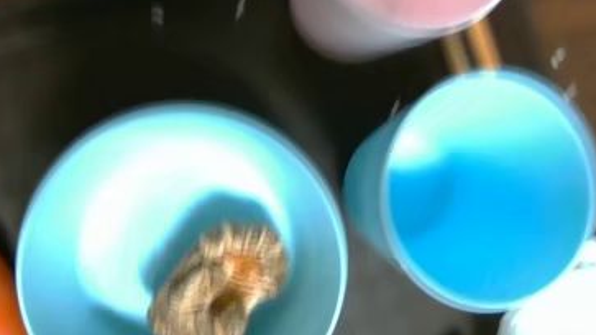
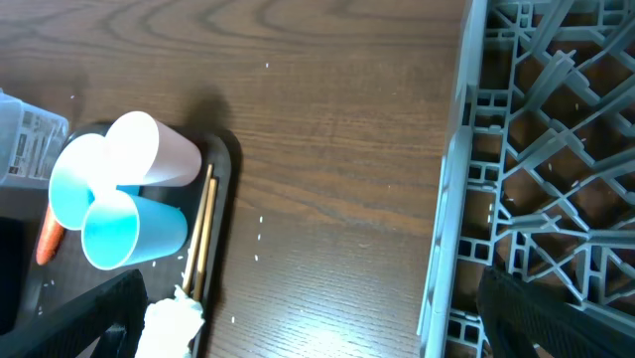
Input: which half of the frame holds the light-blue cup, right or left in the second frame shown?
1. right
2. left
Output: 2.
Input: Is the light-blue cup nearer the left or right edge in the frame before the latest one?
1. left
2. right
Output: 2.
